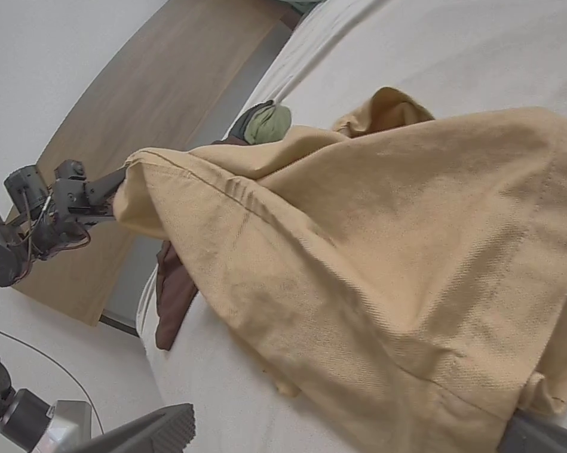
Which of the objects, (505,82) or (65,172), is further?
(65,172)

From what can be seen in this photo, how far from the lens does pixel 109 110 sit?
0.940 meters

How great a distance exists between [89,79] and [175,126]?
35.6cm

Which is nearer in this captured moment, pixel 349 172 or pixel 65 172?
pixel 349 172

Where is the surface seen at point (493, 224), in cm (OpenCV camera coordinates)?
(7.0, -0.2, 8.9)

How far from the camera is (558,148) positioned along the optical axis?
3.36 inches

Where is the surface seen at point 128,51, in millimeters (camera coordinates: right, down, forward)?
(-552, -604, 971)

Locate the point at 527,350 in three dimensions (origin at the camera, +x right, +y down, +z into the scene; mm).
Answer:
(72, 36, 69)

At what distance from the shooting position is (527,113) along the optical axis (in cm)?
10.0

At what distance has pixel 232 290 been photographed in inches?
7.93

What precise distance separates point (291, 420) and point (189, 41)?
49.26 inches

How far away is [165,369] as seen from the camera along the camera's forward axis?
1.597 ft

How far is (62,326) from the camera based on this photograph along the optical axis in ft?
2.967

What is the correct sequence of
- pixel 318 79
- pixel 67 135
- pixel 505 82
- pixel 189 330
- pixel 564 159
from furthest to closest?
pixel 67 135 > pixel 318 79 > pixel 189 330 > pixel 505 82 > pixel 564 159

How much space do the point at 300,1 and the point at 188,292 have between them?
1.217 meters

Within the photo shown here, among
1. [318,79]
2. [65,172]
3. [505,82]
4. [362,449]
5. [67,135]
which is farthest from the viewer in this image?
[67,135]

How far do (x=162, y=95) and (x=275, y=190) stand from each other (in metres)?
1.007

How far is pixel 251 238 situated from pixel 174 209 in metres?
0.088

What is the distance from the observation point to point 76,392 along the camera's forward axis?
89.4cm

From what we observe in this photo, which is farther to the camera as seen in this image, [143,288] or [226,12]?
[226,12]

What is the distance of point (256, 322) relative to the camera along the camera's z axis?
7.25 inches

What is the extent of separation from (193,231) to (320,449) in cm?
17.7

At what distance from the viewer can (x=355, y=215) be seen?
163 millimetres
